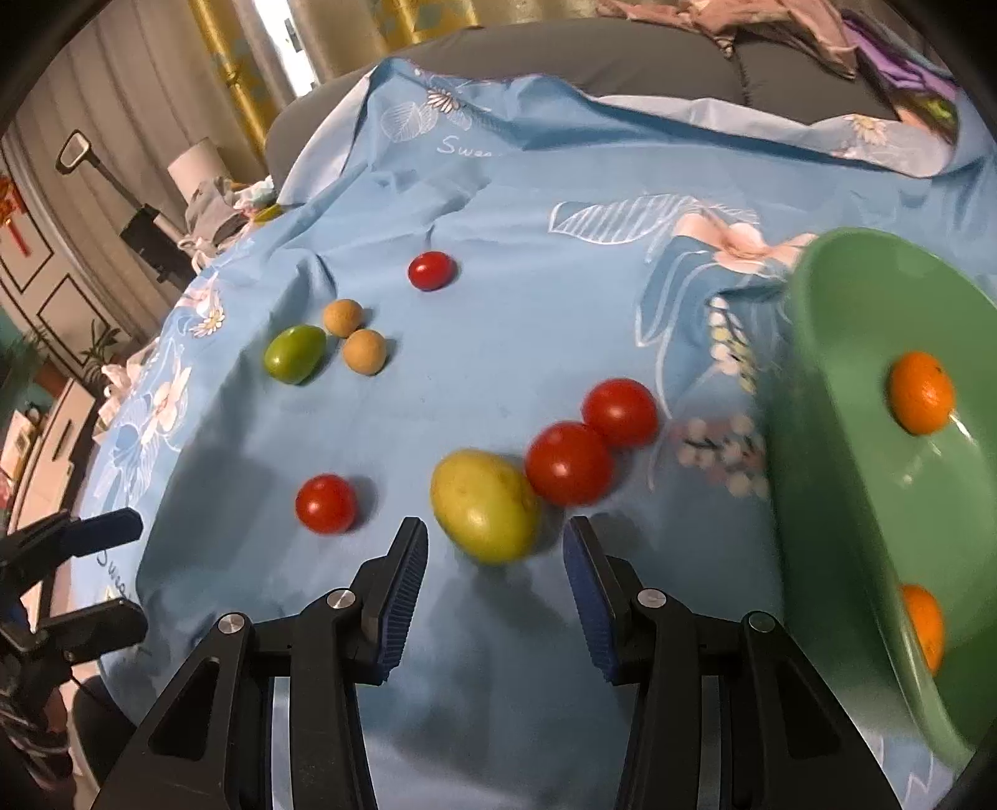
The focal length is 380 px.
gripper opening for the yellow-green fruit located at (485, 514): 33 mm
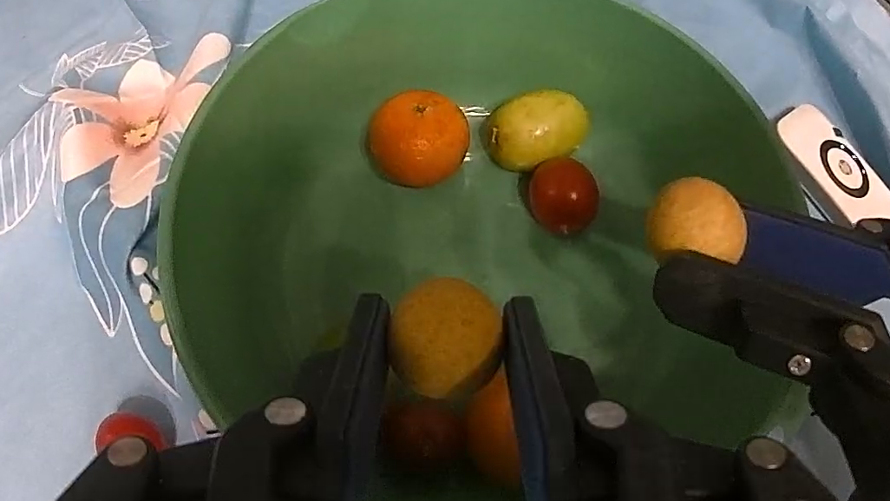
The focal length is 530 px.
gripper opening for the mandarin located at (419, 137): 43 mm
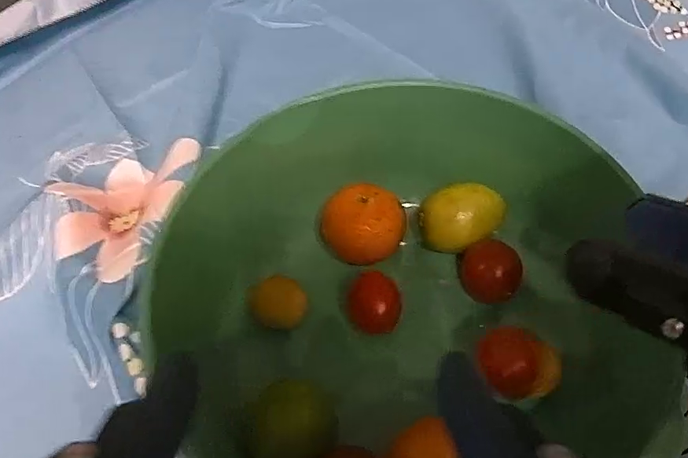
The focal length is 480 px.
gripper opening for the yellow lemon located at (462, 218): 32 mm
